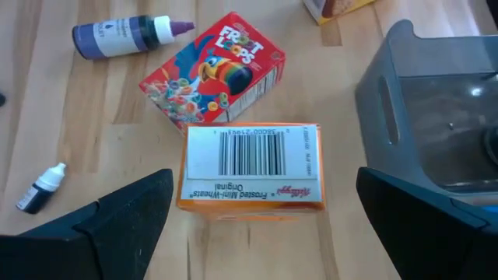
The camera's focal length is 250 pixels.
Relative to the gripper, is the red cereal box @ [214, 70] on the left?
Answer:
yep
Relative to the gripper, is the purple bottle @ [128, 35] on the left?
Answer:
yep
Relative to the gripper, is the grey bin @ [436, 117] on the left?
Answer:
nope
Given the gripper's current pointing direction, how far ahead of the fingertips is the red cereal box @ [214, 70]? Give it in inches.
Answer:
The gripper's remaining advance to be level with the red cereal box @ [214, 70] is 5.5 inches.
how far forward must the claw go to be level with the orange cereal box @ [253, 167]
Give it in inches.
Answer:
The forward offset of the orange cereal box @ [253, 167] from the gripper's fingertips along the gripper's axis is 0.4 inches.
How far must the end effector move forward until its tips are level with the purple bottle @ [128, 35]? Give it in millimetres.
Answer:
The axial distance from the jaws to the purple bottle @ [128, 35] is 175 millimetres.
